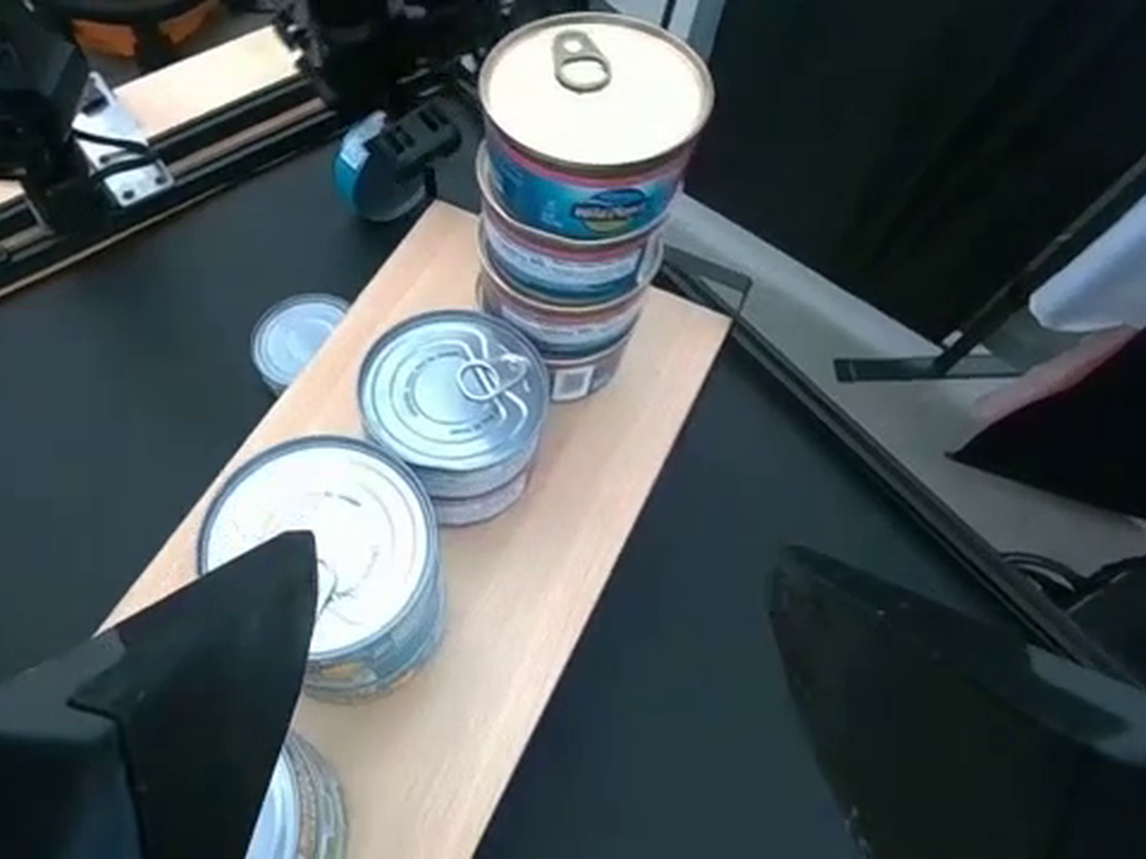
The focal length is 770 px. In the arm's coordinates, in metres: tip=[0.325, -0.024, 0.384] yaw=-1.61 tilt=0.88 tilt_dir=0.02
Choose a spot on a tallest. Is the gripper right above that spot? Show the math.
Tallest: at (590, 177)
Where the gripper would land: (540, 798)
Offset right in the picture ≈ 0.024 m
Offset up in the picture ≈ 0.178 m
Picture right, in the arm's axes = (cos(yaw), sin(yaw)) = (cos(-1.61), sin(-1.61)) = (-0.039, -0.999)
Picture up, in the arm's axes = (-sin(yaw), cos(yaw)) = (0.999, -0.039)
Move = offset right · picture right + offset up · picture up = 0.024 · (-0.039, -0.999) + 0.178 · (0.999, -0.039) = (0.177, -0.031) m
Goal = tip + move = (0.325, -0.024) + (0.177, -0.031) = (0.502, -0.055) m
Length of the move = √(0.177² + (-0.031)²) = 0.180 m
Lined up (within 0.02 m)? 0.180 ≥ 0.02, so no
